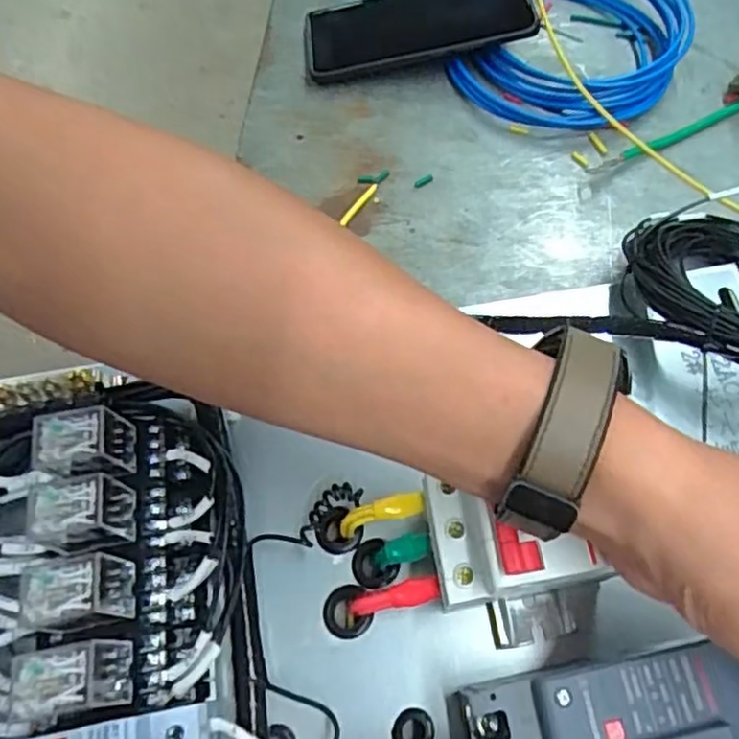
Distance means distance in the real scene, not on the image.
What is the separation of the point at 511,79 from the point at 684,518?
0.356 meters

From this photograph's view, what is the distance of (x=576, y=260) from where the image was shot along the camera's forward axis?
15.44 inches

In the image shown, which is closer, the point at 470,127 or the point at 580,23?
the point at 470,127

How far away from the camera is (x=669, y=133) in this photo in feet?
1.411

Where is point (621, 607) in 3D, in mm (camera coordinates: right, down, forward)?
(118, 109, 301)

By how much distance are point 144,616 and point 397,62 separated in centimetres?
36.8

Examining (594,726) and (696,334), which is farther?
(696,334)

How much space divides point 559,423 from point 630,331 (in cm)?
14.7

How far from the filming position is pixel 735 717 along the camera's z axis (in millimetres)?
223

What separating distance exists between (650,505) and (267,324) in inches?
5.17

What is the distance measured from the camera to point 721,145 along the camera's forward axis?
0.428 metres

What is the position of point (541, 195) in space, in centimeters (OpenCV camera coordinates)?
(11.5, -11.7, 41.6)

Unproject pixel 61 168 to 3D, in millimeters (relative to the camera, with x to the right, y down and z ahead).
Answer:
(-95, -64, 212)

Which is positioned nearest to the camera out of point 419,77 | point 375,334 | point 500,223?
point 375,334

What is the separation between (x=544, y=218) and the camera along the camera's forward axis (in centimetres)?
40.7

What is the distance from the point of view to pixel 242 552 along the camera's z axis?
310 mm

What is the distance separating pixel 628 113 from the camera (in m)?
0.441

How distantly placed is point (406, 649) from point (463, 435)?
0.445ft

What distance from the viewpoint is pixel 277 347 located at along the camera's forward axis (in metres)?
0.217

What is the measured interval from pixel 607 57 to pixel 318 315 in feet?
1.271

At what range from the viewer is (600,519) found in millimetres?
204

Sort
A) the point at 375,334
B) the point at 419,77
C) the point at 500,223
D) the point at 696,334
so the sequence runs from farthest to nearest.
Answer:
the point at 419,77 > the point at 500,223 > the point at 696,334 > the point at 375,334
